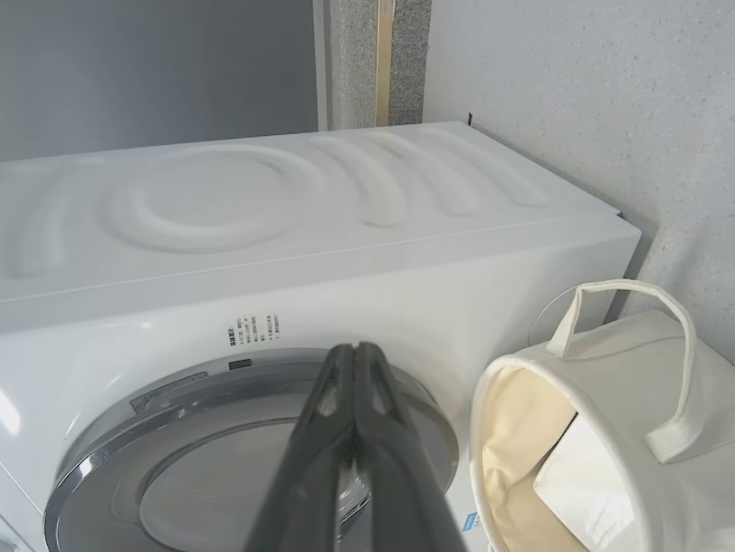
Given 70 cm, is pixel 559,269 nearer the camera than that? Return a boolean.
True
Next, the distance between pixel 240,360 and pixel 634,369. In centimeters, please.
35.4 cm.
Quick one: depth of pixel 50,293 in centimeters?
36.5 cm.
